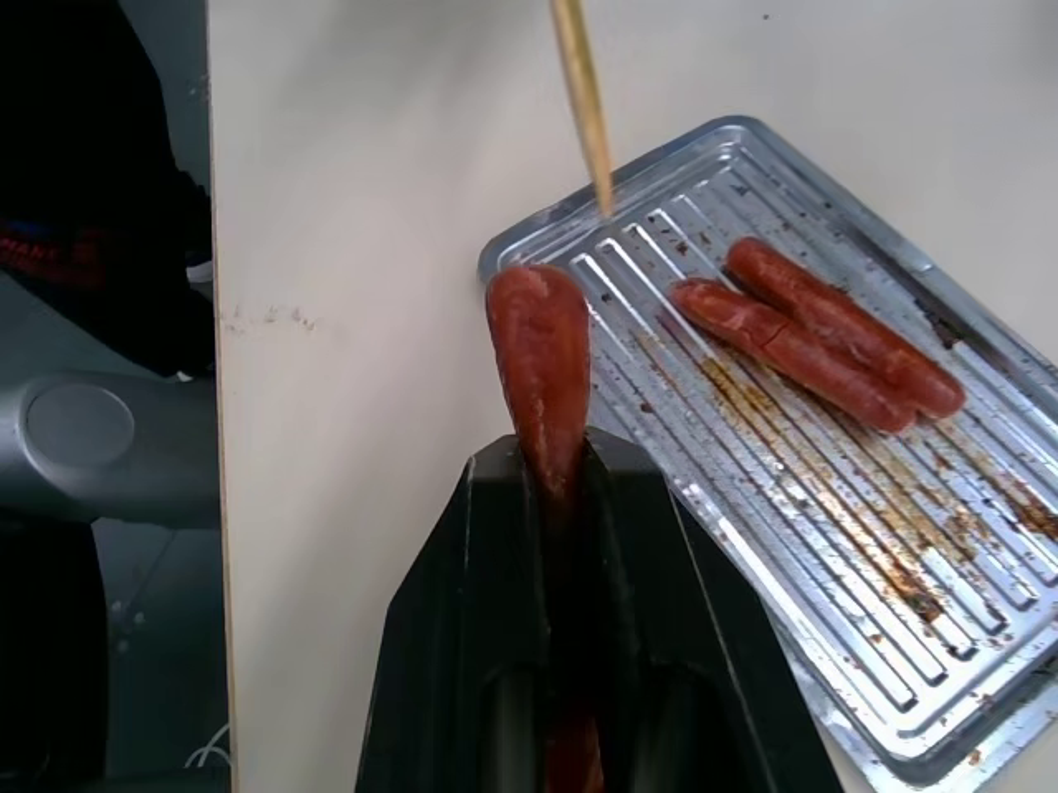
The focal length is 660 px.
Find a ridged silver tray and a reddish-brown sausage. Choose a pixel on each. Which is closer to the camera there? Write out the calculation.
Ridged silver tray: at (898, 554), depth: about 20.8 cm
Reddish-brown sausage: at (534, 304), depth: about 9.4 cm
Comparison: 9.4 < 20.8
Closer: reddish-brown sausage
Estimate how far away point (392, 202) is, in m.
0.276
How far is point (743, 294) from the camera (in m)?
0.242
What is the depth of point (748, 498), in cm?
21.9
